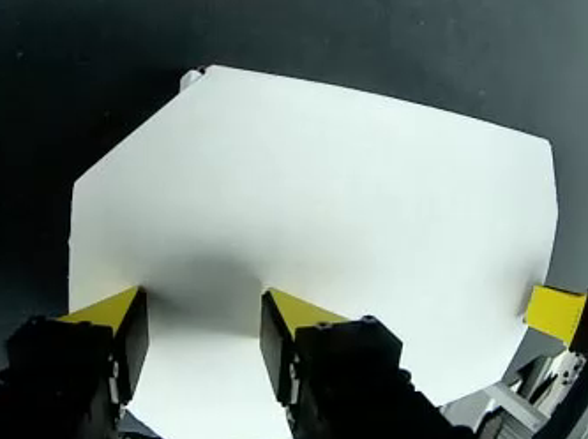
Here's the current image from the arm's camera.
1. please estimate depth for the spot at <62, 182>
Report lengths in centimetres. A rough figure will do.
It's roughly 12 cm from the lens.
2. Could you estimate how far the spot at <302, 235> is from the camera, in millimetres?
The camera is 116 mm from the spot at <302, 235>.
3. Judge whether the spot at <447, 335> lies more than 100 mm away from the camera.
Yes.
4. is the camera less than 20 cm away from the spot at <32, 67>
Yes.
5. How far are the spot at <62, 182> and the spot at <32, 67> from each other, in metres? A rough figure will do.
~0.05 m
